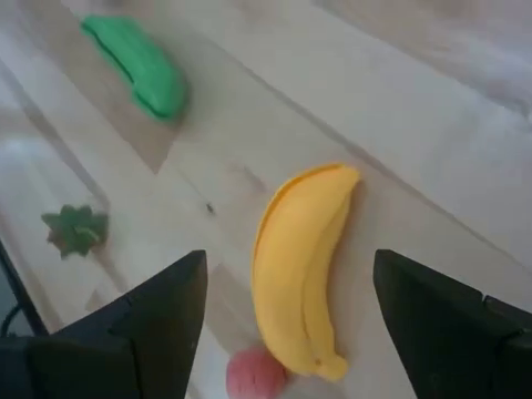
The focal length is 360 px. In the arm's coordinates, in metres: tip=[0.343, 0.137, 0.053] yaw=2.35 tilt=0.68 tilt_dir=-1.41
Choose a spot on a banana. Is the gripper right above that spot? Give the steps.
Banana: at (303, 283)
Spot straight below the gripper: (360, 244)
Offset right in the image ≈ -0.016 m
Offset up in the image ≈ -0.015 m
Image right, in the arm's axes = (cos(yaw), sin(yaw)) = (cos(2.35), sin(2.35)) = (-0.703, 0.711)
Image up, in the arm's axes = (-sin(yaw), cos(yaw)) = (-0.711, -0.703)
Move = offset right × image right + offset up × image up = -0.016 × (-0.703, 0.711) + (-0.015) × (-0.711, -0.703) = (0.022, -0.001) m
Target = tip + move = (0.343, 0.137) + (0.022, -0.001) = (0.365, 0.136) m
Length of the move = √(0.022² + (-0.001)²) = 0.022 m
Lined up (within 0.02 m)? 0.022 ≥ 0.02, so no
